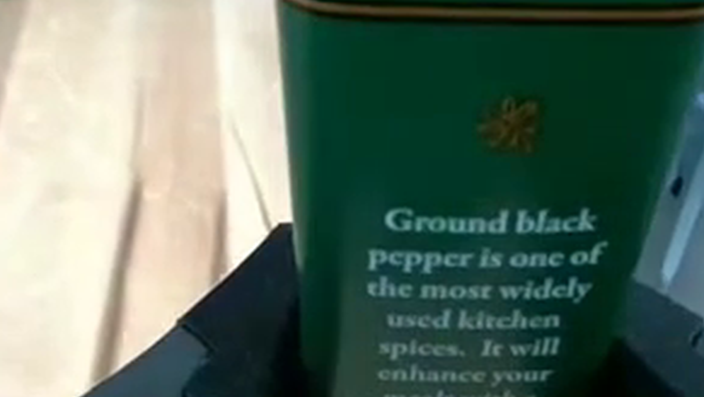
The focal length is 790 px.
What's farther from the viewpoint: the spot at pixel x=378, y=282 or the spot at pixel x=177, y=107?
That would be the spot at pixel x=177, y=107.

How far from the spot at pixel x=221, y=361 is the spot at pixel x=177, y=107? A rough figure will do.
~26 cm

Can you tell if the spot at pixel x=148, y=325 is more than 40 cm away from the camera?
Nope.

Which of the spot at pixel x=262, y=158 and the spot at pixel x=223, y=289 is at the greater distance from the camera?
The spot at pixel x=262, y=158 lies farther out.

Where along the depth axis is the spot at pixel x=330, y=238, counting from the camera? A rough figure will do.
Somewhere near 6 cm.

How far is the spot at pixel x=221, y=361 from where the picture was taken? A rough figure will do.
I'd estimate 7 cm.

